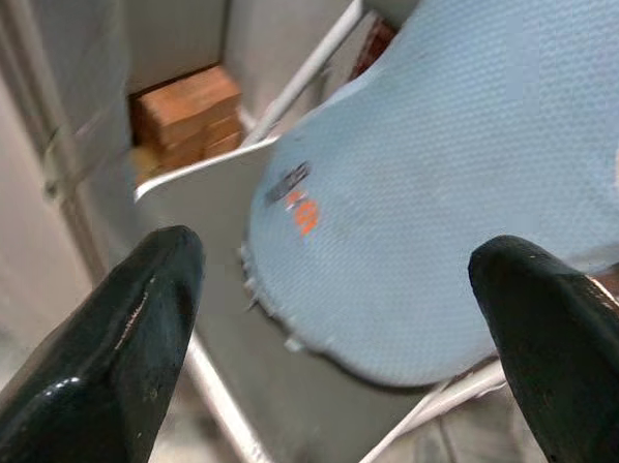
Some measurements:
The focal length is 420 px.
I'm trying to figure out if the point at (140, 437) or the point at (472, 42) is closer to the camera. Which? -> the point at (140, 437)
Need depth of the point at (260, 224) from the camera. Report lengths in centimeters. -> 40.3 centimeters
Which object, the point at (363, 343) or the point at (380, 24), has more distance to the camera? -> the point at (380, 24)
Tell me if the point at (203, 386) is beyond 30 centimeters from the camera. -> yes
